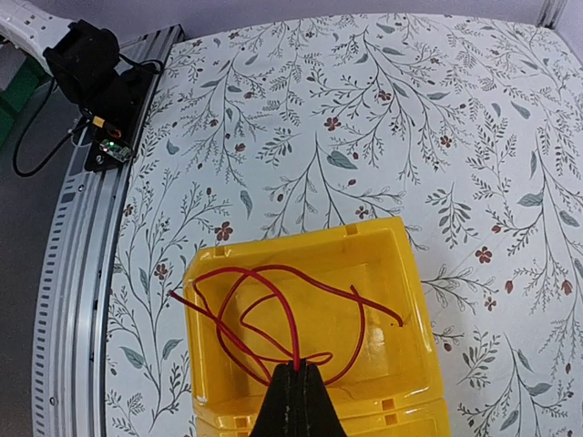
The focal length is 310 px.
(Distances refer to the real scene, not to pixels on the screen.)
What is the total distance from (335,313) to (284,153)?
0.17m

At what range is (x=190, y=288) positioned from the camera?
223mm

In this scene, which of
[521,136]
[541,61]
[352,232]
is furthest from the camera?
[541,61]

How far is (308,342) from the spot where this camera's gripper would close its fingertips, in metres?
0.16

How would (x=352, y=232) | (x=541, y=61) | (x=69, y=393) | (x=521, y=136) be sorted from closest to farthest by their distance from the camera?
1. (x=352, y=232)
2. (x=69, y=393)
3. (x=521, y=136)
4. (x=541, y=61)

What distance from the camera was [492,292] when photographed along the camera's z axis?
23.4cm

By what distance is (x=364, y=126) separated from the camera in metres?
0.32

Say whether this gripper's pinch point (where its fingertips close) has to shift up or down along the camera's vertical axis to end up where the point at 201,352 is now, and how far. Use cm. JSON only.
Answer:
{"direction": "down", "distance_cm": 5.0}

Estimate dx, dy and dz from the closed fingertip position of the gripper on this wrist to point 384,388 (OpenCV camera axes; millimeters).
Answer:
(60, 62, 85)

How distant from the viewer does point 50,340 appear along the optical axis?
274 millimetres

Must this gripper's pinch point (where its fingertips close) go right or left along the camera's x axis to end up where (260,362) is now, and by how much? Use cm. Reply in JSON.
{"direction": "left", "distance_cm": 2.8}

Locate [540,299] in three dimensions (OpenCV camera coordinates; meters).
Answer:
(0.234, 0.079, 0.221)

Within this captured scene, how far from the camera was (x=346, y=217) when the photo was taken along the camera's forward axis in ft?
0.93

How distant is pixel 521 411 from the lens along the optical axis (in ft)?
0.61

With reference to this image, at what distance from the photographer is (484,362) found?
21.2 centimetres

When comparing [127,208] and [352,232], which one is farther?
[127,208]

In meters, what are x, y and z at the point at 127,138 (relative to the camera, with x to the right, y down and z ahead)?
(-0.218, -0.102, 0.361)

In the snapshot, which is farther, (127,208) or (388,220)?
(127,208)

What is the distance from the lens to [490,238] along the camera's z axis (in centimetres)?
25.3

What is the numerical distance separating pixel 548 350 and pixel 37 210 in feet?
2.14

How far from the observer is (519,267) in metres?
0.24

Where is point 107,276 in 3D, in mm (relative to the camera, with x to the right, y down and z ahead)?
(-204, 67, 298)

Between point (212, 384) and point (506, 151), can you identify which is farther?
point (506, 151)

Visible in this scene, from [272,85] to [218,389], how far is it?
1.114ft

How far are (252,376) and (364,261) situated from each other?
0.13 metres

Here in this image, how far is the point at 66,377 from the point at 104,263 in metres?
0.15

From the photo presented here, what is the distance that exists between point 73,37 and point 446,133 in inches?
17.52
